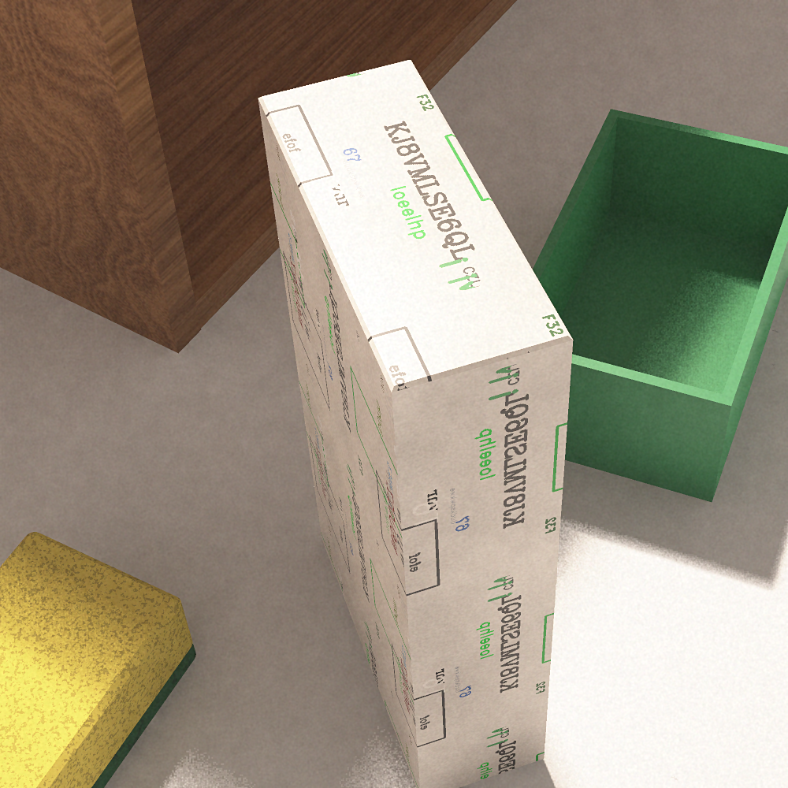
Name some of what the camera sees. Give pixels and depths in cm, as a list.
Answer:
- tray (666, 295): 53.4 cm

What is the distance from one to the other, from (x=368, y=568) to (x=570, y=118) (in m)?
0.28

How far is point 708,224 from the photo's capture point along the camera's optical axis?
0.55 metres

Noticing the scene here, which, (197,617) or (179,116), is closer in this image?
(197,617)

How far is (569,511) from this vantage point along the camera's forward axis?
478 mm

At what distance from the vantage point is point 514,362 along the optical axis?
286mm

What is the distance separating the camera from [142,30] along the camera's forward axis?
2.084 ft

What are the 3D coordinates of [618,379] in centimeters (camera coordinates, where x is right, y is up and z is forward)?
(6.9, 0.4, 45.2)

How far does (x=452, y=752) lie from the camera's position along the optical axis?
39.9 cm

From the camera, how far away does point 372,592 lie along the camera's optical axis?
390 millimetres

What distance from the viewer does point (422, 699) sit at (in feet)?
1.22

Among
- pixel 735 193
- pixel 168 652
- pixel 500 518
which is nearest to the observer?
pixel 500 518

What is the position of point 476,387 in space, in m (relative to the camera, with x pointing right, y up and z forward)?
(0.016, 0.001, 0.287)

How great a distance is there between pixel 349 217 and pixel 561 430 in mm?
63

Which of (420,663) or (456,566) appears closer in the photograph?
(456,566)

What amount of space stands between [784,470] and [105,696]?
229 millimetres

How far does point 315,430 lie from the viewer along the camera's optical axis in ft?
1.35

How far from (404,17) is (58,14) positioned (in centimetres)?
23.1
